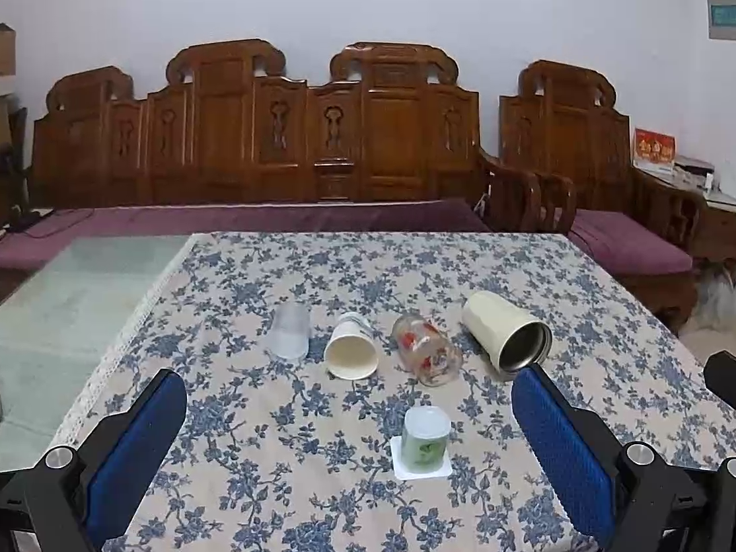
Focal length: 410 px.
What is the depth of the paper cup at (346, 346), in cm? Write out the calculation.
Physical size ≈ 6.4 cm
Edge pixels: (326, 346), (376, 346)
Apparent size = 376 − 326 = 50 px
Distance = focal length × physical size ÷ apparent size = 410 × 6.4 ÷ 50 = 52.5 cm
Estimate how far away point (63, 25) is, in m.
1.388
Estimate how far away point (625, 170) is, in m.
1.577
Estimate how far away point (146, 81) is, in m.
1.538
